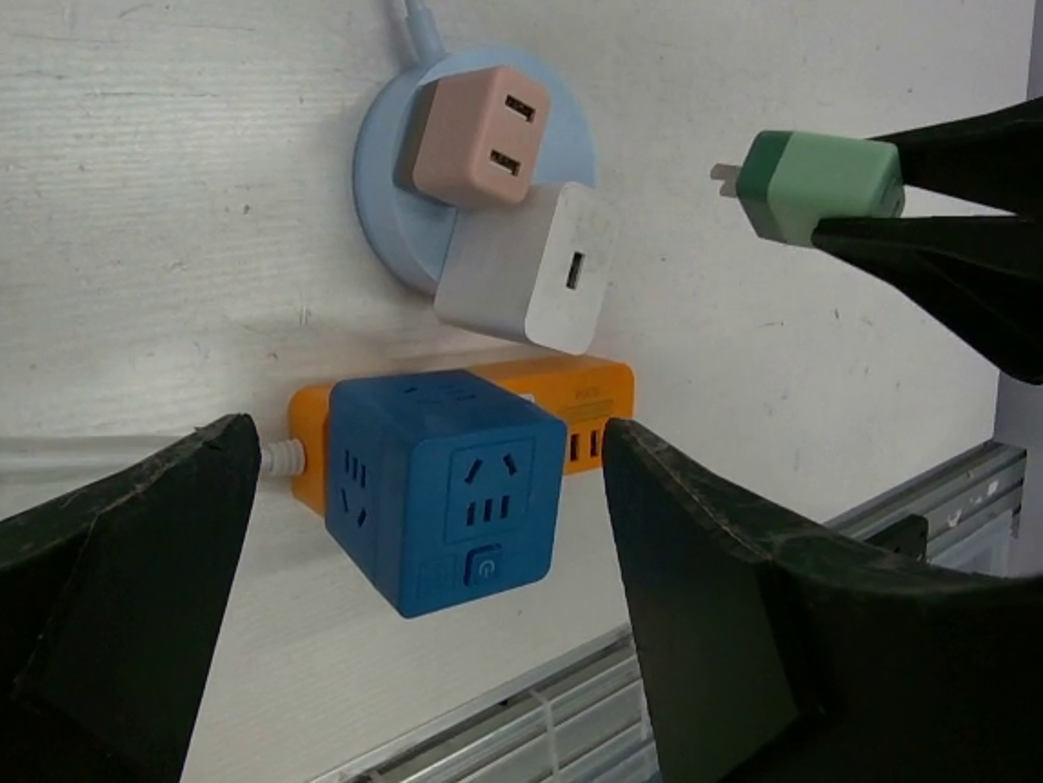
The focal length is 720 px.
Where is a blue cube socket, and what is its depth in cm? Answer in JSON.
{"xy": [444, 473], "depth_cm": 20.9}
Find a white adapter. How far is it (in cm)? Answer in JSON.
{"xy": [529, 266], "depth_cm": 23.2}
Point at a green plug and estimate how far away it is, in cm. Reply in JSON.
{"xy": [800, 178], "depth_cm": 23.3}
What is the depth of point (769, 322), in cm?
44.2
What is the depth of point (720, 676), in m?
0.083
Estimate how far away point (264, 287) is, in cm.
26.7
